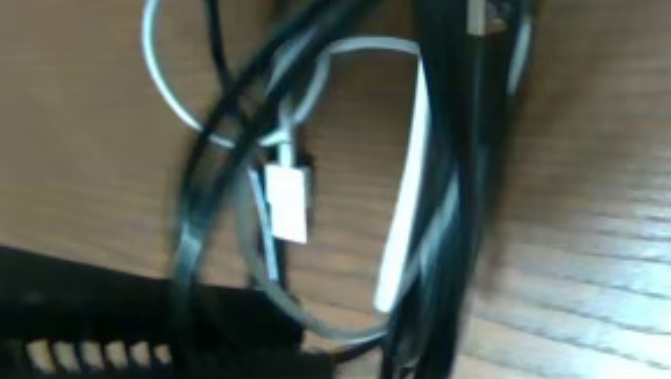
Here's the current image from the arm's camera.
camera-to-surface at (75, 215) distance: 36 centimetres.
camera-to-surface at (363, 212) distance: 24 centimetres.
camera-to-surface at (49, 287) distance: 15 centimetres.
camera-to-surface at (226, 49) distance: 27 centimetres.
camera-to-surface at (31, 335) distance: 15 centimetres.
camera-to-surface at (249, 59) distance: 26 centimetres.
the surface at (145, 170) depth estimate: 31 centimetres.
